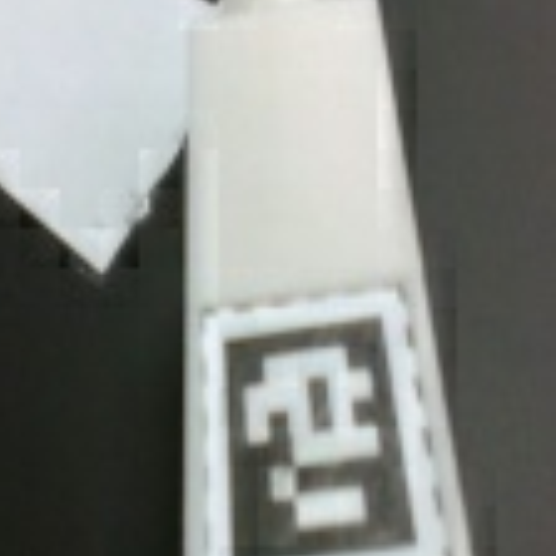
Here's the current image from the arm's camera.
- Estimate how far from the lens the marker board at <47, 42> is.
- Around 17.9 cm
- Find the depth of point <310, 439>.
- Around 9.1 cm
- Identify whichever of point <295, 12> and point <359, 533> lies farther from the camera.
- Point <295, 12>
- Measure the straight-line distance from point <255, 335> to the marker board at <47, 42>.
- Around 10.2 cm
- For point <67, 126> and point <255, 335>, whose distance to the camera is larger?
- Point <67, 126>
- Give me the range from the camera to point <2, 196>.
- Around 15.8 cm
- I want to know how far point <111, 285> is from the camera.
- Around 14.5 cm
